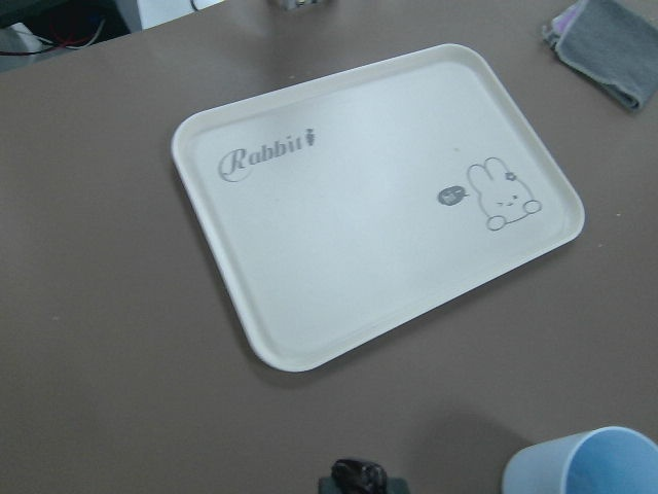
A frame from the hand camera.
How far do you reckon point (390, 449) is from point (111, 64), in centimeters?
=> 37.5
Which lies at a shorter distance from the camera: point (390, 449) or point (544, 304)?
=> point (390, 449)
What is the depth value of point (243, 97), in centimeters?
=> 41.2
